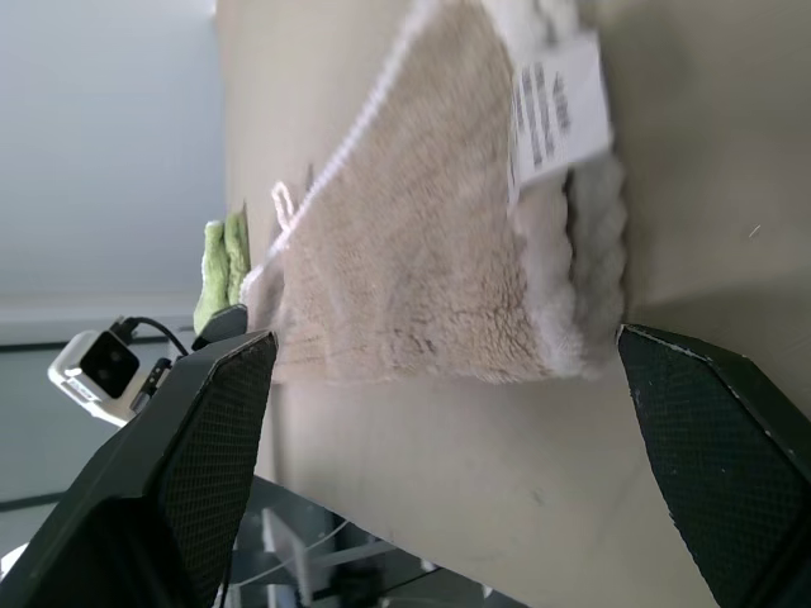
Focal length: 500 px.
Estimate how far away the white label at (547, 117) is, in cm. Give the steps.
Actual size ≈ 2.0 cm
Edges: (510, 123), (606, 109)
Apparent size = √((606 - 510)² + (123 - 109)²) = 97 px
Depth = focal length · actual size / apparent size = 500 · 2.0 / 97 = 10.3 cm
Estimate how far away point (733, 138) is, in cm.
8.0
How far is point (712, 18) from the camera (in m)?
0.082
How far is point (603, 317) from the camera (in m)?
0.099
